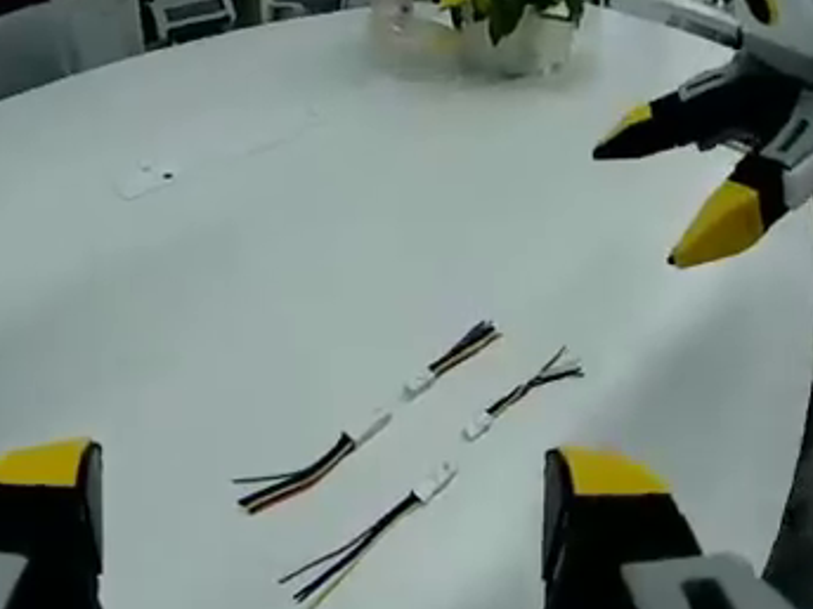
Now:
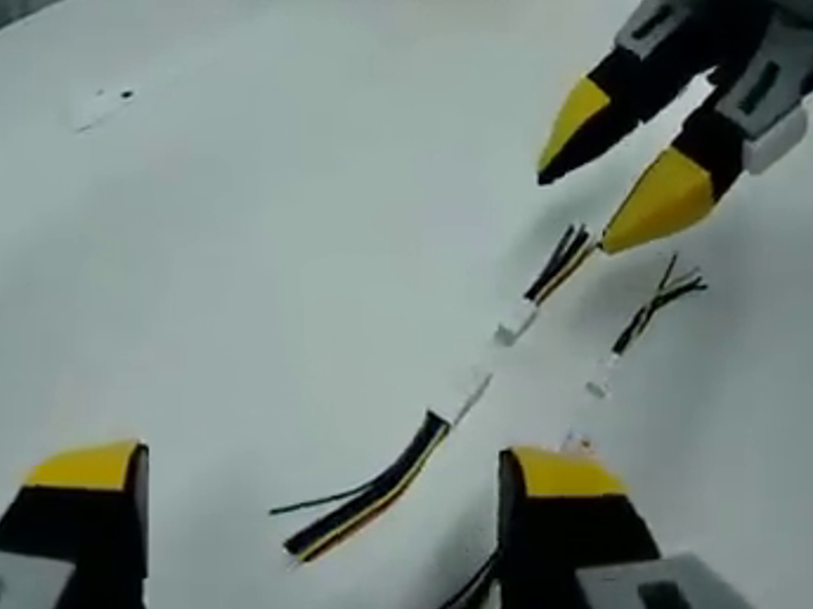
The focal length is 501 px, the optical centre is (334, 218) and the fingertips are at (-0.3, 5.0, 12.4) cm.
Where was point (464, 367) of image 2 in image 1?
[373, 408]
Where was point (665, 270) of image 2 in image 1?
[550, 358]
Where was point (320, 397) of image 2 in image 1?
[274, 417]
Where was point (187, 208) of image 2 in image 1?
[206, 275]
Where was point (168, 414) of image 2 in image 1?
[155, 433]
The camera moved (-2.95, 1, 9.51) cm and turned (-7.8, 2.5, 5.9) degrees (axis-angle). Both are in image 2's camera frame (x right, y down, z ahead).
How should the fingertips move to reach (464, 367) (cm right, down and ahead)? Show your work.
In image 1: (373, 408)
Lens distortion: small
With the camera's turn undone = (373, 408) rotated by (7.8, -2.5, -5.9) degrees = (365, 329)
Parallax in x = 365 - 464 = -99 px
Pixels from centre = 365 - 334 = 31 px
Depth = (focal length · move right - pixels from centre · move ahead) / parallax = (501 · (-2.95) - 31 · 9.51) / (-99) = (-1477.95 - 294.81) / (-99) = -1772.76 / (-99) = 17.9 cm
Right of the camera ≈ 4.9 cm
Down from the camera ≈ 5.7 cm
From the fingertips = (right, down, depth) - fingertips = (4.9, 5.7, 17.9) - (-0.3, 5.0, 12.4) = (5.2, 0.7, 5.5) cm
Would the fingertips close on that exact spot? no
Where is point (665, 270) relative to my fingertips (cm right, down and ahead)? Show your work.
In image 1: (550, 358)
Lens distortion: too large to triangulate
Depth by eye ≈ 20.4 cm
Right of the camera ≈ 16.1 cm
Down from the camera ≈ 2.5 cm
From the fingertips = (right, down, depth) - fingertips = (16.1, 2.5, 20.4) - (-0.3, 5.0, 12.4) = (16.4, -2.5, 8.0) cm
Would the fingertips close on that exact spot? no
